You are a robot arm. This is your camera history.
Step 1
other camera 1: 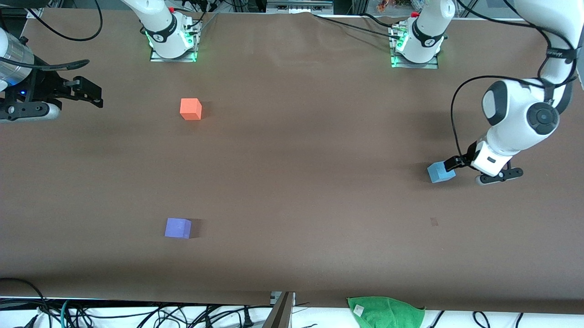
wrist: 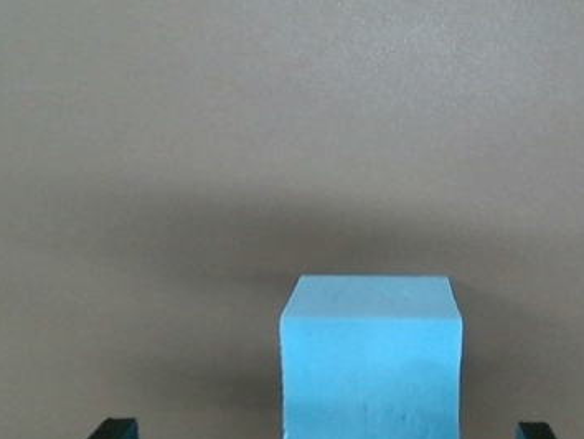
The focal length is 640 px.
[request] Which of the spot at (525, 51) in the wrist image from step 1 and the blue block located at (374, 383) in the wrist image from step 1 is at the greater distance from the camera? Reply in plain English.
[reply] It's the spot at (525, 51) in the wrist image from step 1.
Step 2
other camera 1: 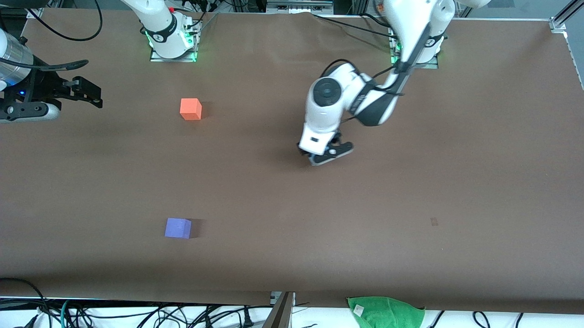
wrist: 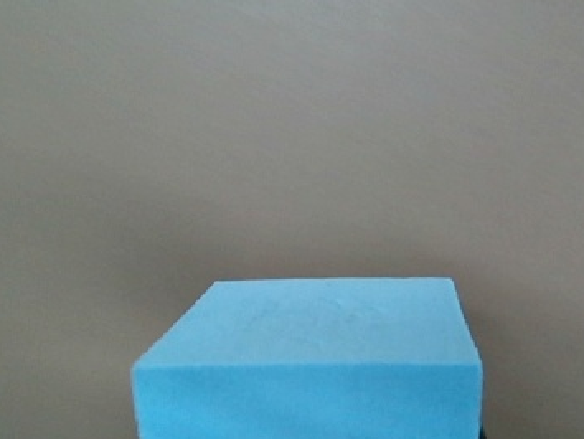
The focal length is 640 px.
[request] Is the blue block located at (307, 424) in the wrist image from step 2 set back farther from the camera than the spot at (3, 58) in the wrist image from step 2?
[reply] no
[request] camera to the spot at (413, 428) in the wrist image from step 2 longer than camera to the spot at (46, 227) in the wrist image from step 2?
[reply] no
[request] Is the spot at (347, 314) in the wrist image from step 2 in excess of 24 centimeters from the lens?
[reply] no
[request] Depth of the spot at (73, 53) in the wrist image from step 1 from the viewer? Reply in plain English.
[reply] That's 26.8 centimeters.
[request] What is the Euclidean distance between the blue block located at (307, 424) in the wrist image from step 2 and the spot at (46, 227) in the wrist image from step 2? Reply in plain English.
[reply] Looks like 19.0 centimeters.
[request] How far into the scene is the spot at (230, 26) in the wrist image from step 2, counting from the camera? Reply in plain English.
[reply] The camera is 25.0 centimeters from the spot at (230, 26) in the wrist image from step 2.
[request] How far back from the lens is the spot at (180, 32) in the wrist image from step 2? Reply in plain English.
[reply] 25.3 centimeters.
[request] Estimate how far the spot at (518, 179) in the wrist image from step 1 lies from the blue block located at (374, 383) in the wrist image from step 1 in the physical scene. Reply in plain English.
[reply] It's about 10.4 centimeters.
